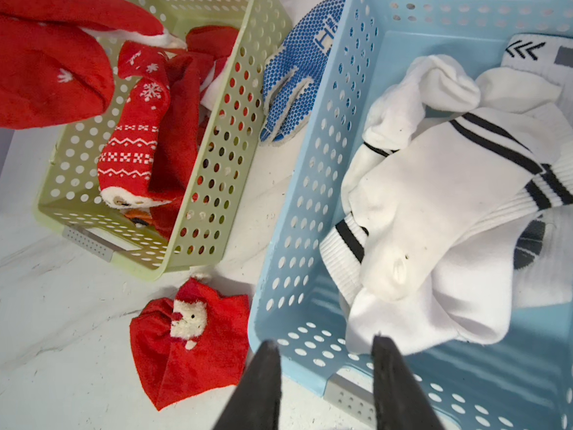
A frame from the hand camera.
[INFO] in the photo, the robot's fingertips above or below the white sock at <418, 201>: Below.
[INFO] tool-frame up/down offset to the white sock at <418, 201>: Down by 1.1 inches.
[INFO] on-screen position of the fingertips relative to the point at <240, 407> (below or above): Above.
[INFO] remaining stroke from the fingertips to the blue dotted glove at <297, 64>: 12.1 inches.
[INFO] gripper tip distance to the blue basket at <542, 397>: 8.8 inches.
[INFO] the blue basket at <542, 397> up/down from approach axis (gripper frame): Down by 5.8 inches.
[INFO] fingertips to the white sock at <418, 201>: 5.6 inches.
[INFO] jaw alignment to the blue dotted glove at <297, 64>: Left by 1.2 inches, then up by 0.9 inches.
